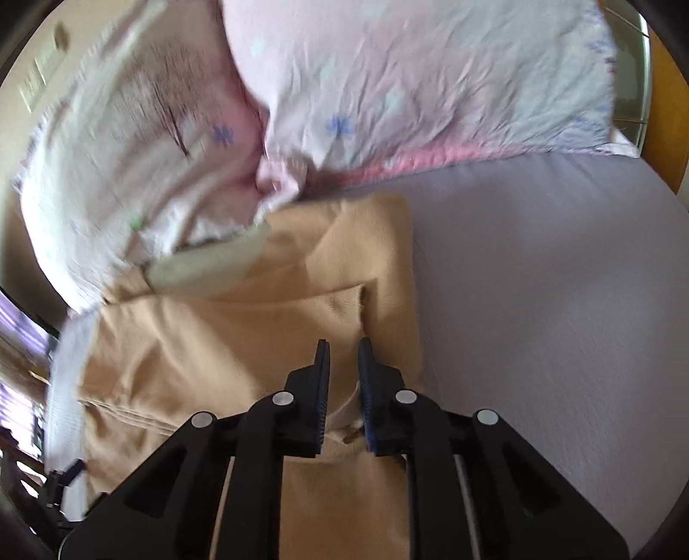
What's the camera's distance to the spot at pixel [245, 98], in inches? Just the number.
7.6
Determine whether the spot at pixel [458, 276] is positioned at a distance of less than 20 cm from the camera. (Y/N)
Y
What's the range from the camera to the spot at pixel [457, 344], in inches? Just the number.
5.5
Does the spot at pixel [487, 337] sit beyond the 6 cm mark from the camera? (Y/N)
Y
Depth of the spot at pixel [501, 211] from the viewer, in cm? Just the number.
17.4
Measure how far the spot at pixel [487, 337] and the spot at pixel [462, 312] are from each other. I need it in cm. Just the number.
2.2
